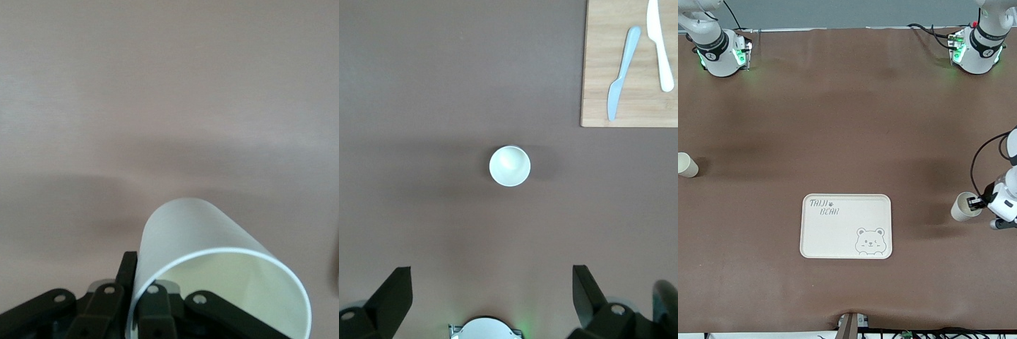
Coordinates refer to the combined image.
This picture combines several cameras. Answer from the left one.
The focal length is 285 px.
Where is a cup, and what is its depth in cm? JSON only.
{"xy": [220, 274], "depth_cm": 19.3}
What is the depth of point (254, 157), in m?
0.28
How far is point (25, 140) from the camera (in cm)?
24.5
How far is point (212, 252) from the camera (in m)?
0.11
